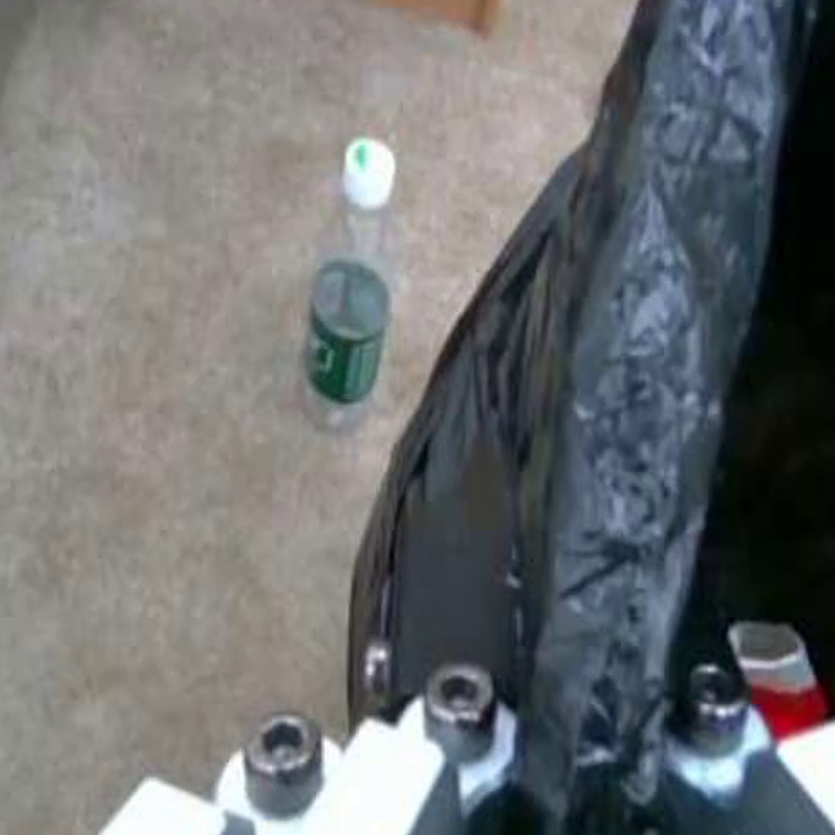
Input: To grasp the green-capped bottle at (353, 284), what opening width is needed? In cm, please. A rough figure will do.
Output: 5cm.
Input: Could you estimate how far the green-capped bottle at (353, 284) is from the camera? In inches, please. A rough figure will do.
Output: 24in.
